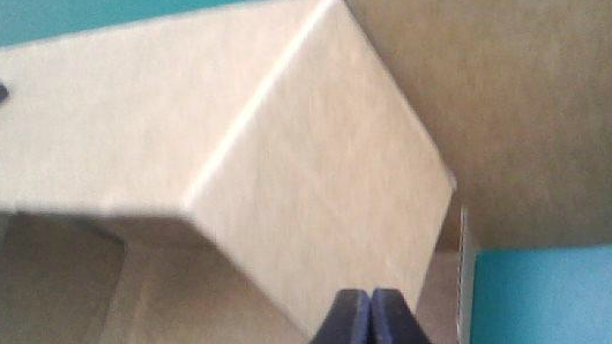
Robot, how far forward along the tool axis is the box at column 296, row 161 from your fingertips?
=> 7.5 cm
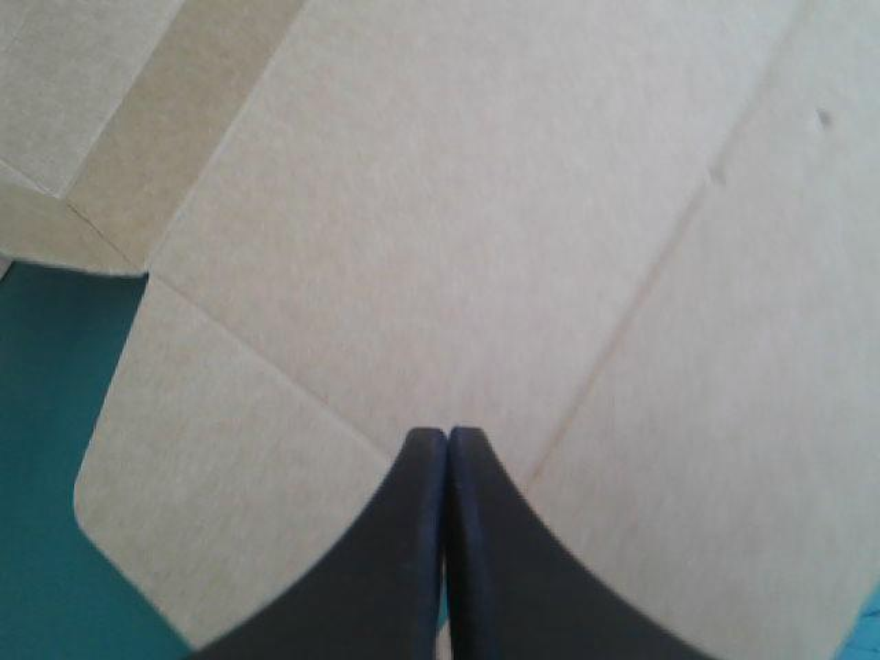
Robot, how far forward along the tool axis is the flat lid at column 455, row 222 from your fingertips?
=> 15.7 cm
